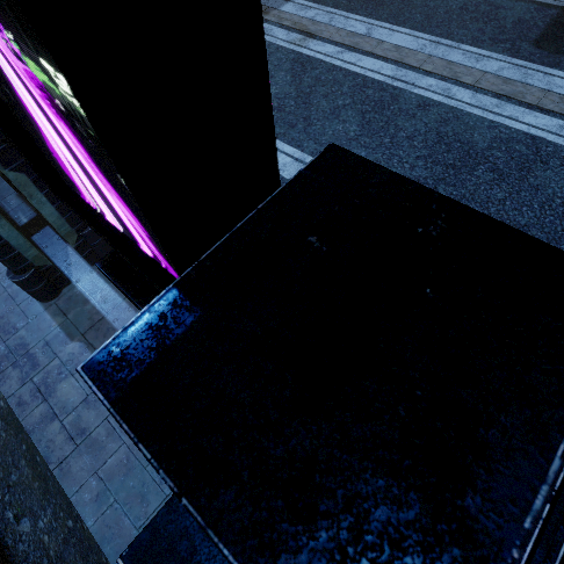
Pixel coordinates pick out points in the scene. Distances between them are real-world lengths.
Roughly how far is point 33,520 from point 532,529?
6282 mm

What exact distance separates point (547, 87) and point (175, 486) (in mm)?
9704

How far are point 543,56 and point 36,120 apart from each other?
10120mm

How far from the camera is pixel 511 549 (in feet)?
2.42

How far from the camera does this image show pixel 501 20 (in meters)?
8.81

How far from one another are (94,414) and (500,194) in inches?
270

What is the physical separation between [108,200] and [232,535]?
5.56ft

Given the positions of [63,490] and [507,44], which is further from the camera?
[507,44]

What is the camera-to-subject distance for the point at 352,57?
8504 mm

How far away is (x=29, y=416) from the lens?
4.82m

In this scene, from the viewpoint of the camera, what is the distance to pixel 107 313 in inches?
217

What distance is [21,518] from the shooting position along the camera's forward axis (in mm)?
5088

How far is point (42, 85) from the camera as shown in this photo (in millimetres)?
1261

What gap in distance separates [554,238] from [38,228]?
27.7 feet

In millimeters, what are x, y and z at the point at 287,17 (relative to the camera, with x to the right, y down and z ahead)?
(130, -7240, 9707)

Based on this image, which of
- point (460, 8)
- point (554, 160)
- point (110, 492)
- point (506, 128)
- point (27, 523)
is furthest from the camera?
point (460, 8)

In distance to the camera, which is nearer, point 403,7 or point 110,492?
point 110,492

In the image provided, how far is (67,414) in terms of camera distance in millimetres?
4798

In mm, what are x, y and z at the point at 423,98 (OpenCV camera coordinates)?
(2896, -3824, 7522)

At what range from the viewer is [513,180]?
6.22 metres

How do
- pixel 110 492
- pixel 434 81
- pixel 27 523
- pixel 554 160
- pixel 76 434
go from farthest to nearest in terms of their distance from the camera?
pixel 434 81 > pixel 554 160 > pixel 27 523 > pixel 76 434 > pixel 110 492

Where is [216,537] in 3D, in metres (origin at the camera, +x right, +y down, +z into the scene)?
(-0.13, 0.51, 0.77)

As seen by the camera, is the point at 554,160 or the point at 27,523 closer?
the point at 27,523
